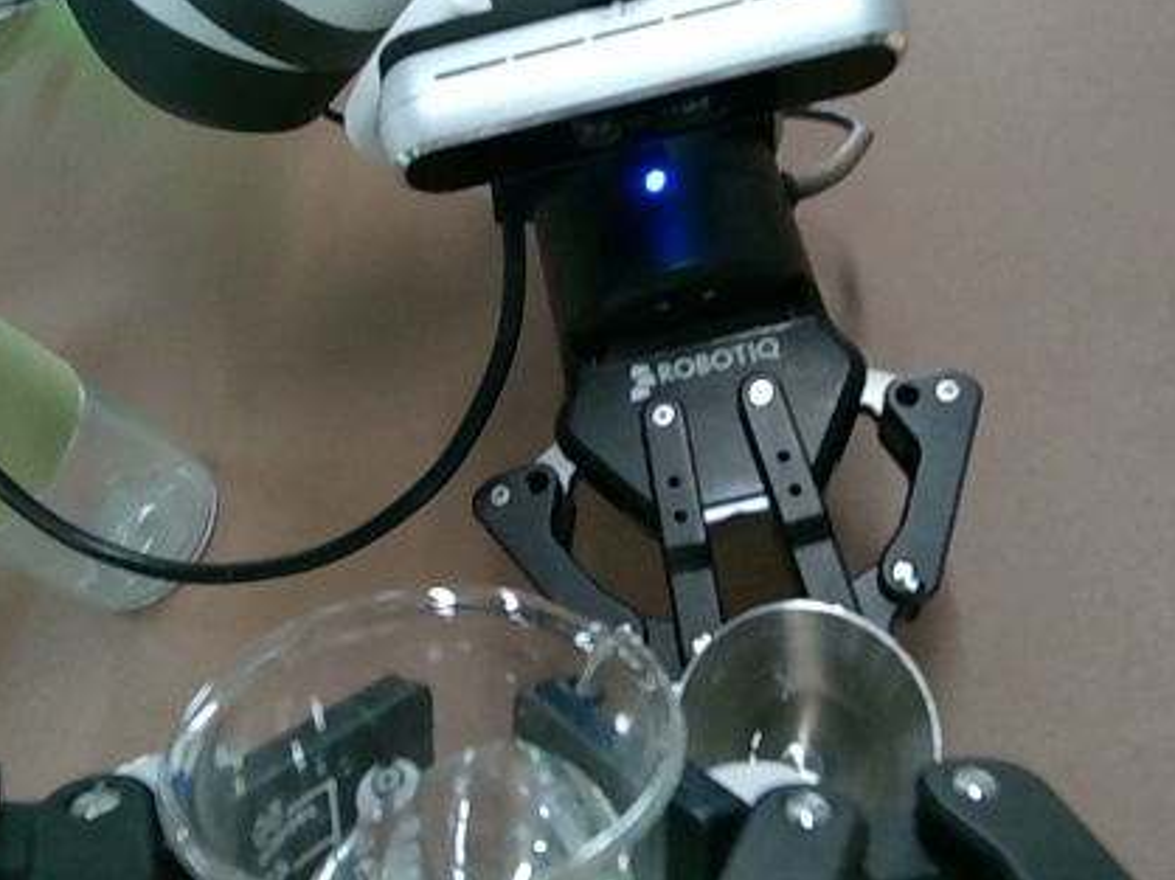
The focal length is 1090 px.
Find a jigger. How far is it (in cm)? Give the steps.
Position in the image: (805, 693)
Endpoints: (693, 662), (941, 735)
Apparent size = √((941 − 693)² + (735 − 662)²) = 259 px
Physical size ≈ 4.6 cm
Depth = focal length × physical size / apparent size = 1090 × 4.6 / 259 = 19.4 cm
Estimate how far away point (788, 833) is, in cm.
9.7
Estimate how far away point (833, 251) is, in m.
0.411
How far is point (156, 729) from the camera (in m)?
0.405
